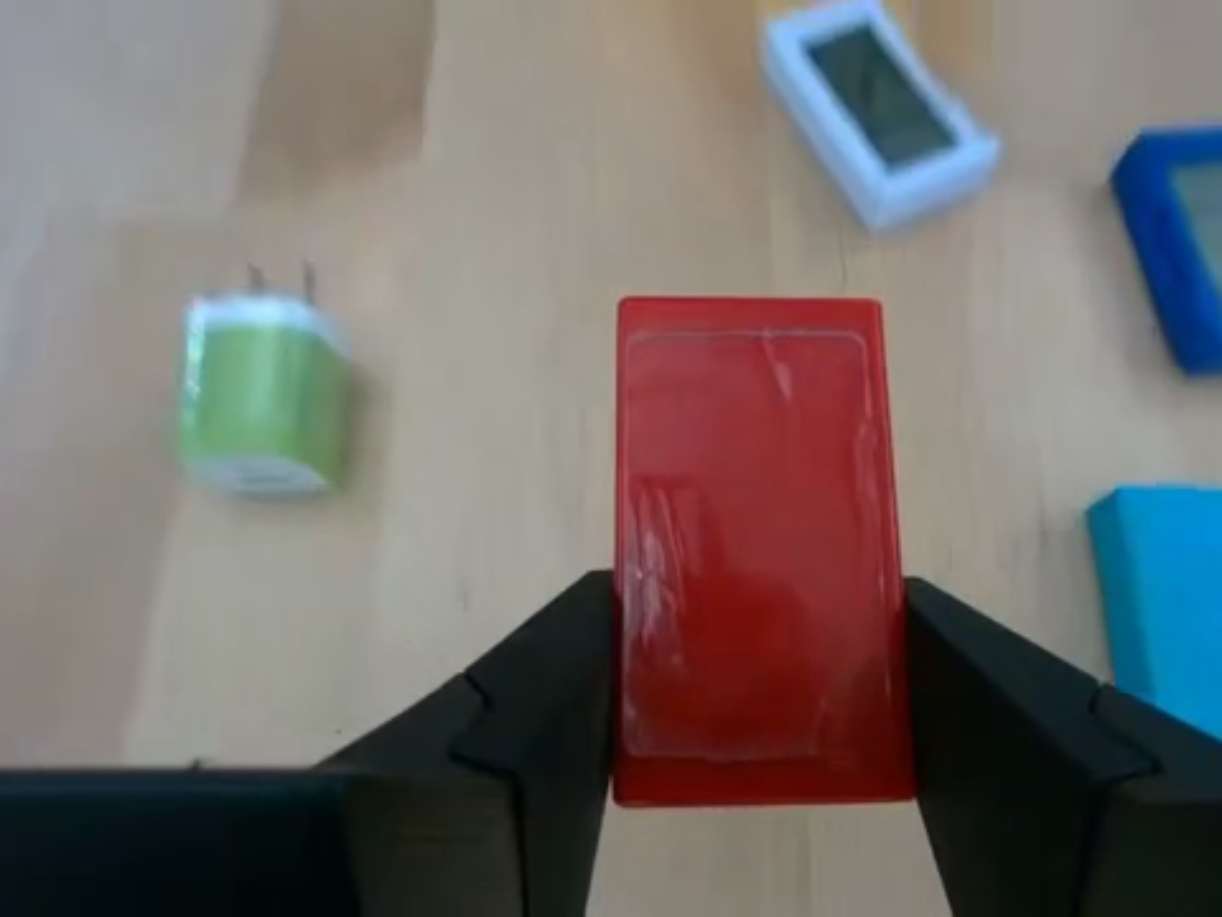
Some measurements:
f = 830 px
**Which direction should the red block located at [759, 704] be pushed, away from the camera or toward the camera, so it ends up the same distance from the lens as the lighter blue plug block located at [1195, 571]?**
away from the camera

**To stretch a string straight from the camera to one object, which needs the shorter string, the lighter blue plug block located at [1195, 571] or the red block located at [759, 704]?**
the red block

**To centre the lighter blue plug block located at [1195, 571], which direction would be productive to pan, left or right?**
right

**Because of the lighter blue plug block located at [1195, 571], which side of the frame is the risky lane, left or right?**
right

